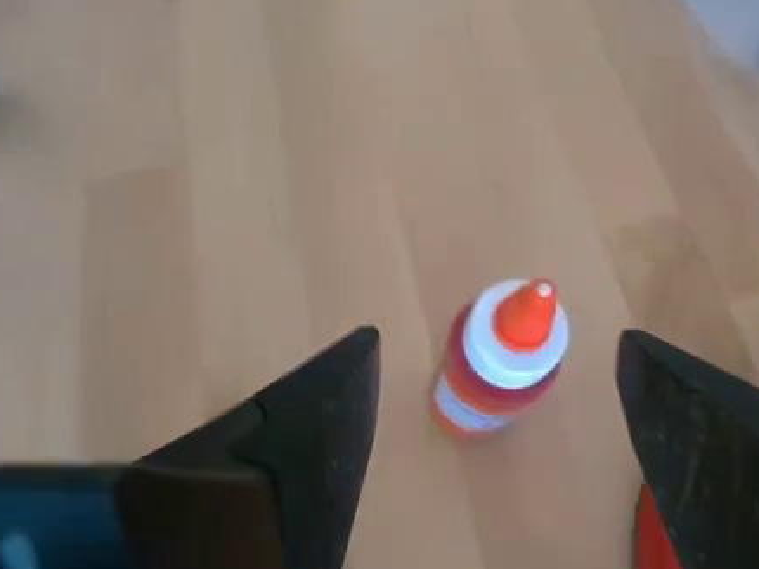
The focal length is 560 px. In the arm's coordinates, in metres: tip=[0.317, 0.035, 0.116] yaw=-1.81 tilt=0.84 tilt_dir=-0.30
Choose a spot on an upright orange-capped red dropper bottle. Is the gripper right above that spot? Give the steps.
Upright orange-capped red dropper bottle: pixel (498, 361)
Where the gripper would land: (452, 459)
Offset right in the picture ≈ 0.006 m
Offset up in the picture ≈ 0.013 m
Picture right, in the arm's axes = (cos(yaw), sin(yaw)) = (cos(-1.81), sin(-1.81)) = (-0.237, -0.972)
Picture up, in the arm's axes = (-sin(yaw), cos(yaw)) = (0.972, -0.237)
Move = offset right × picture right + offset up × picture up = 0.006 × (-0.237, -0.972) + 0.013 × (0.972, -0.237) = (0.011, -0.009) m
New position = tip + move = (0.317, 0.035) + (0.011, -0.009) = (0.328, 0.026) m
Length of the move = √(0.011² + (-0.009)²) = 0.014 m
Lined up (within 0.02 m)? 0.014 < 0.02, so yes
